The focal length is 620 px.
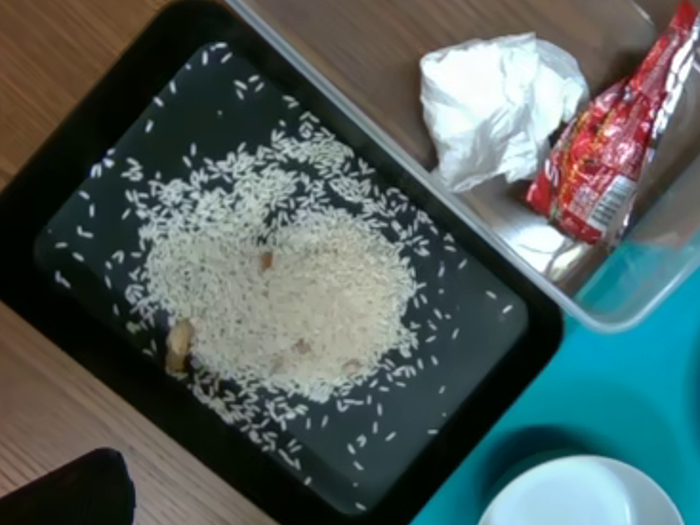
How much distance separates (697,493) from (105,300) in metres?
0.370

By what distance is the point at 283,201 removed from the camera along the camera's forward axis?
364mm

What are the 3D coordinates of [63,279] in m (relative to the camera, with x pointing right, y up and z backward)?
(-0.160, -0.010, -0.374)

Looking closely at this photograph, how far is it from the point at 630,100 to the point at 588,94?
3.7 cm

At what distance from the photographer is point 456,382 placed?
36.2cm

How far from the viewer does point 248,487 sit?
0.355 m

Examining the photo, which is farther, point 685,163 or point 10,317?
point 10,317

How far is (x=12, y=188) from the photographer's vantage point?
338 millimetres

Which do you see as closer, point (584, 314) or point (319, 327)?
point (584, 314)

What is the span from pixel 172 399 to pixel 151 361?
0.99 inches

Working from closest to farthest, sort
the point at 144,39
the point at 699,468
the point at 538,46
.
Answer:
the point at 538,46, the point at 144,39, the point at 699,468

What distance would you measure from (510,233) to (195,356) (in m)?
0.195

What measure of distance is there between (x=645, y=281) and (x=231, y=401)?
238 millimetres

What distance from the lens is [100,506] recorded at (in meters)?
0.092

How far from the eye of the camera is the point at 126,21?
370 millimetres

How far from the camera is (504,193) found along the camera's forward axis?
352 mm

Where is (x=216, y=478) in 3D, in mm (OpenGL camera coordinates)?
(-77, -126, -375)

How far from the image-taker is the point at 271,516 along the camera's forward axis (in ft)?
1.122

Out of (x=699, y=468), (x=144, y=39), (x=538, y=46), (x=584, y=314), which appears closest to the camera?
(x=584, y=314)

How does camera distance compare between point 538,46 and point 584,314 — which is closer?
point 584,314

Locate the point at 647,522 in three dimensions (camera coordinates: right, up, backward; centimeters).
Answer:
(17.3, -15.2, -34.0)

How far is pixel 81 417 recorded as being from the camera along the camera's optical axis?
14.93 inches

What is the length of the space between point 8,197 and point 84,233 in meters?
0.044
